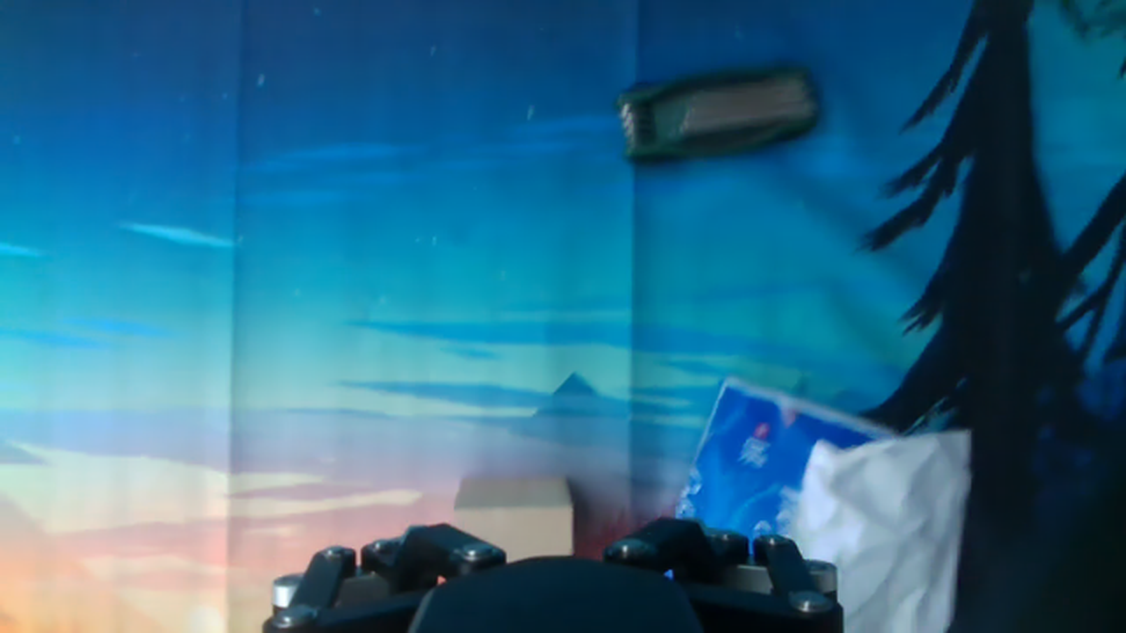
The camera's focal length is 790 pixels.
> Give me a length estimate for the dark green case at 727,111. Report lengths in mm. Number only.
107
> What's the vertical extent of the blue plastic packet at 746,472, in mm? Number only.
45
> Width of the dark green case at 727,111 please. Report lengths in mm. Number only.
44
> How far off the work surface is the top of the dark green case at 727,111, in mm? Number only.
17
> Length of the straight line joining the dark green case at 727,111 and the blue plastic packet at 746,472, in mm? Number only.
192
